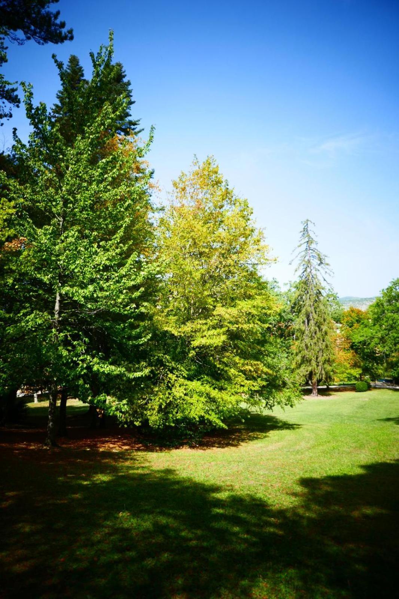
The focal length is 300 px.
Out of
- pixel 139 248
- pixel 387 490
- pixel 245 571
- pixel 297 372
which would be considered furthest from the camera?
pixel 297 372

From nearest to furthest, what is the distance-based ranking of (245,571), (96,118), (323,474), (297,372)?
(245,571) < (323,474) < (96,118) < (297,372)

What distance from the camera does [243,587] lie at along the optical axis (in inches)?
168

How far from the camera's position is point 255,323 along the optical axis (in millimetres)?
13625

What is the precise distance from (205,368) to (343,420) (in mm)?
12560

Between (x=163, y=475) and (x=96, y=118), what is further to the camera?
(x=96, y=118)

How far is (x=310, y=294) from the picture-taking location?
34.7 m

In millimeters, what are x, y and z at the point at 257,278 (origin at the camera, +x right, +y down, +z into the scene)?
(2771, -1007, 14227)

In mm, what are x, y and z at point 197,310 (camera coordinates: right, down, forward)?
(-94, 486, 13602)

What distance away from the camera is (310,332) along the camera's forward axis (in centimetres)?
3419

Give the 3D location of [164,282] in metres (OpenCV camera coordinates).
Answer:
(-1.64, -0.80, 13.81)

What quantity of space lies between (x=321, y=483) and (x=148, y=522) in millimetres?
5495

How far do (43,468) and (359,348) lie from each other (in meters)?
46.2

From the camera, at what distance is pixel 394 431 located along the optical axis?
16.1 meters

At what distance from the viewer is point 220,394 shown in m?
11.6

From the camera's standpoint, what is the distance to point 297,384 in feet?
53.3

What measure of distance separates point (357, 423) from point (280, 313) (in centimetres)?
2041

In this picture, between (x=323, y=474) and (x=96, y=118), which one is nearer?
(x=323, y=474)

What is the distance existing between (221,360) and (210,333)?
2.12 meters

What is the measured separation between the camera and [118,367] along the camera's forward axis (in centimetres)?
1009

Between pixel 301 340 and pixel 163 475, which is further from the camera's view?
pixel 301 340

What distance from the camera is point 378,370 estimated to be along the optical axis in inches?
1761

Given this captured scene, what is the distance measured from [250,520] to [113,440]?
9627 millimetres
